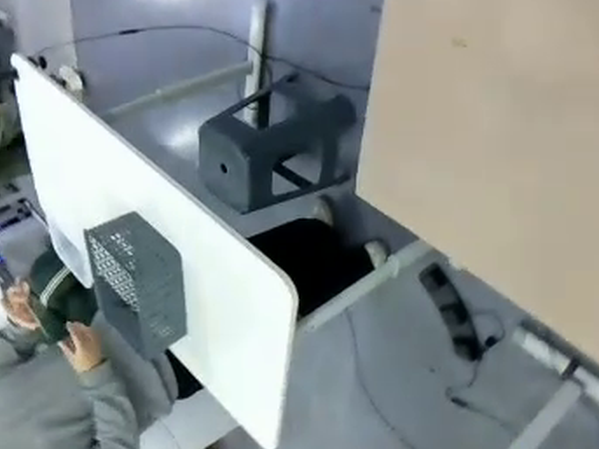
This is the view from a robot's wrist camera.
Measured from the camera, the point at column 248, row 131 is 1.92 m away.
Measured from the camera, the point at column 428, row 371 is 2.34 m away.
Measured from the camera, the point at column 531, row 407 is 2.00 m away.
